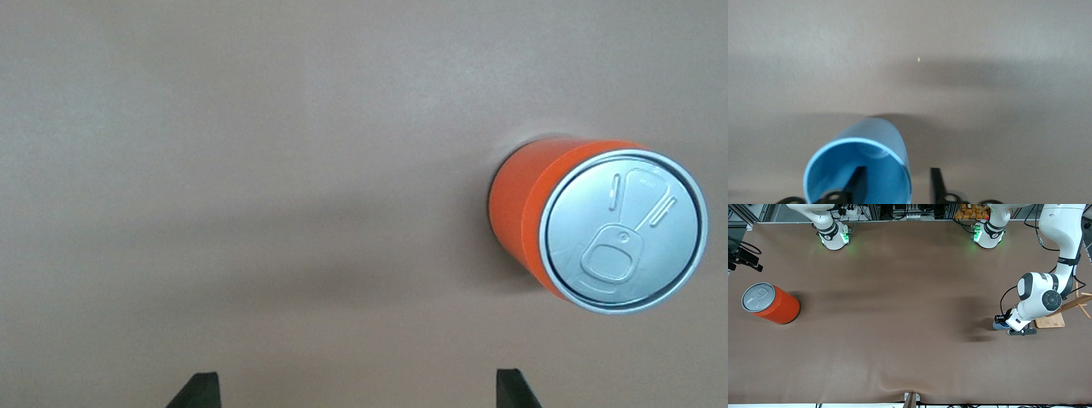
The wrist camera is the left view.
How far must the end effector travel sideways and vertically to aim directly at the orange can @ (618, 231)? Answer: 9.3 in to the right, then 0.1 in up
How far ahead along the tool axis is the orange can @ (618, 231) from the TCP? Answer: 11.4 in
